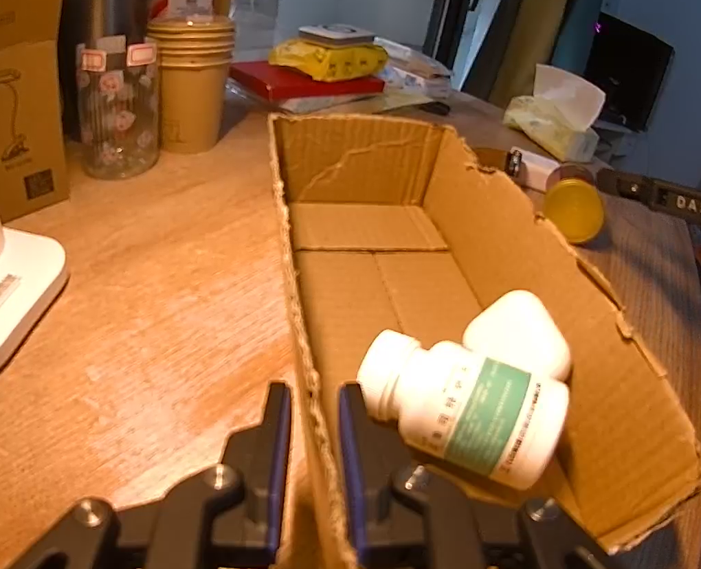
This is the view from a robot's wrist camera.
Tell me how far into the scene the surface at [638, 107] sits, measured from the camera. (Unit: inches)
56.0 inches
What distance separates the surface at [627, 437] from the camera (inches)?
5.2 inches
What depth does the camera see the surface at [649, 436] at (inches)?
4.8 inches
